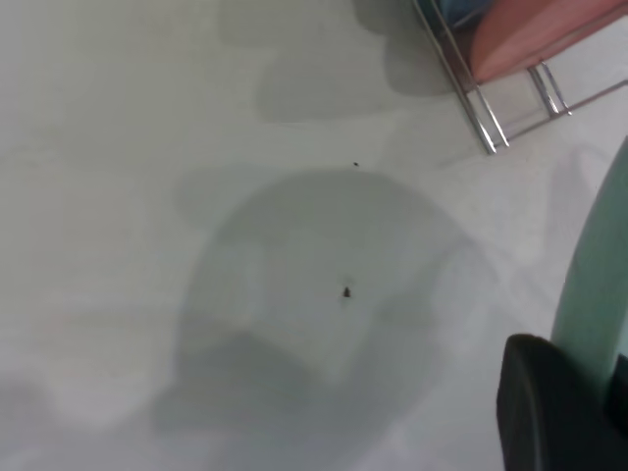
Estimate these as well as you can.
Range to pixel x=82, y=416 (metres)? 0.188m
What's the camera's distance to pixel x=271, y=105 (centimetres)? 25.7cm
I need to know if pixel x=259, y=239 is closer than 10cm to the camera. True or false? false
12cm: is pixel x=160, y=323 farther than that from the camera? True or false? true
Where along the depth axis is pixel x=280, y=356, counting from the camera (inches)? 9.2in
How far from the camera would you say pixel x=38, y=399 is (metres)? 0.182m
